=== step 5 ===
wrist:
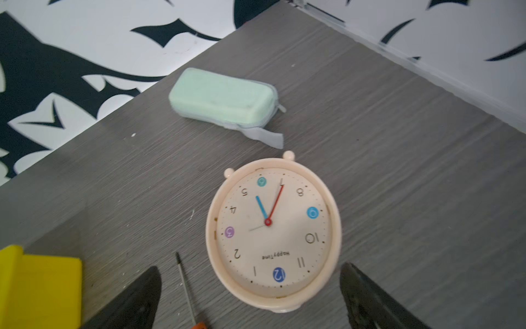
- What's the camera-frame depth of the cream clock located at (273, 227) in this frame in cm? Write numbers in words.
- Eighteen centimetres
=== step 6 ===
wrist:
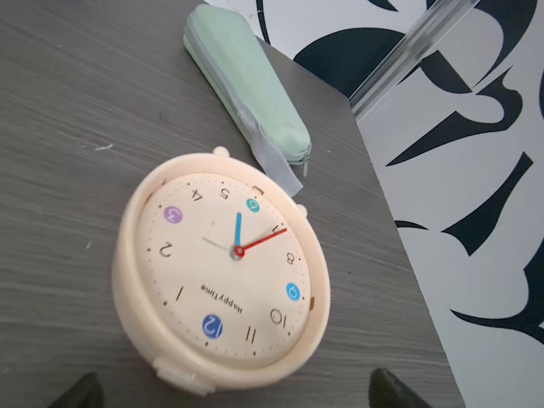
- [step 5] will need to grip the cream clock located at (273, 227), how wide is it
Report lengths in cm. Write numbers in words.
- Twelve centimetres
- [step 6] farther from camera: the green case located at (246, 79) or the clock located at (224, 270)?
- The green case
